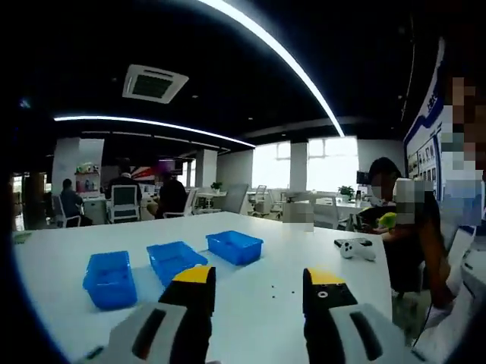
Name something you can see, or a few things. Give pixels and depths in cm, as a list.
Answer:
- white table (319, 261): 44.5 cm
- resistors (273, 287): 32.9 cm

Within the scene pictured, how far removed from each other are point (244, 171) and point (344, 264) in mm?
5696

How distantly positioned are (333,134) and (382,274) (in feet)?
16.042

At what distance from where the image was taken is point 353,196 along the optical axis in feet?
9.713

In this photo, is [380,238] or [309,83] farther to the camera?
[309,83]

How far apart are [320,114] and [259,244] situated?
3950 millimetres

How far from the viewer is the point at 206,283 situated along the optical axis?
3.44 inches

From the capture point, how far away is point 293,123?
407.5 cm

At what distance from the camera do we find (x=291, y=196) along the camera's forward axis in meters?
4.897

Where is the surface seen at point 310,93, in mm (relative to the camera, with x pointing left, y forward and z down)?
(-1040, 2424, -1984)

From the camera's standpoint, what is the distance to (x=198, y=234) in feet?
2.301

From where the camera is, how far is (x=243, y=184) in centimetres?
169.3

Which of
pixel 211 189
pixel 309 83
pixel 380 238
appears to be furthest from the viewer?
pixel 211 189

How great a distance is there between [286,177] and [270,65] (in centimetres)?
376.6

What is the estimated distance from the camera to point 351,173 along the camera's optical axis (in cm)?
405.9

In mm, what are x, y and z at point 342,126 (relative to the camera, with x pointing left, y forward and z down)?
(-2349, 3565, -1914)

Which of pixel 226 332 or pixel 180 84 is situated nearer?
pixel 226 332

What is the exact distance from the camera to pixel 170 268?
364mm
